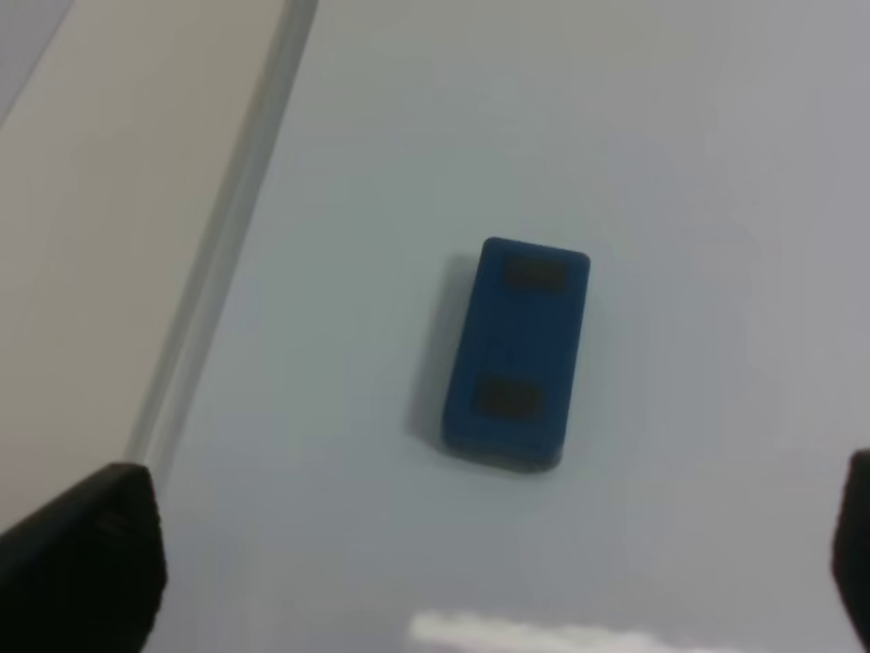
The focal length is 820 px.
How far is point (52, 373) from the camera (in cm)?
38.9
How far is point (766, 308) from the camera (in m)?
0.40
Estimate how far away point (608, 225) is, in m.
0.42
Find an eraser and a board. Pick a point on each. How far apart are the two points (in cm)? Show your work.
Eraser: at (517, 351), depth ≈ 35.2 cm
Board: at (680, 163), depth ≈ 44.3 cm
Gap across the image ≈ 13.7 cm
Depth gap = 44.3 - 35.2 = 9.1 cm
Total distance = √(gap across the image² + depth gap²) = √(13.7² + 9.1²) = 16.4 cm
